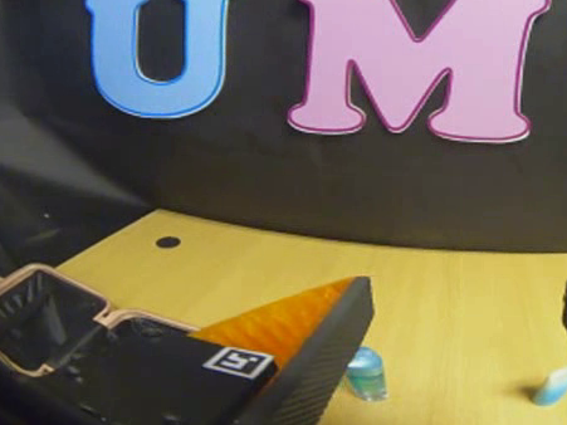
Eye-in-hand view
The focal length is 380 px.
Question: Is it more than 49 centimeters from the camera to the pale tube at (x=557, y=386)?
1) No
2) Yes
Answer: 1) No

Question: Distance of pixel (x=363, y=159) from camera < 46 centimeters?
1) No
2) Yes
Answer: 1) No

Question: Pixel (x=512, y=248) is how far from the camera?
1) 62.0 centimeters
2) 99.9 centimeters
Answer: 1) 62.0 centimeters

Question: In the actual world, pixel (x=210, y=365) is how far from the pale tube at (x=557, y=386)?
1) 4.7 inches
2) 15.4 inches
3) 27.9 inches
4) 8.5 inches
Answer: 2) 15.4 inches

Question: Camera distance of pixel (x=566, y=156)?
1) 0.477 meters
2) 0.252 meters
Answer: 1) 0.477 meters

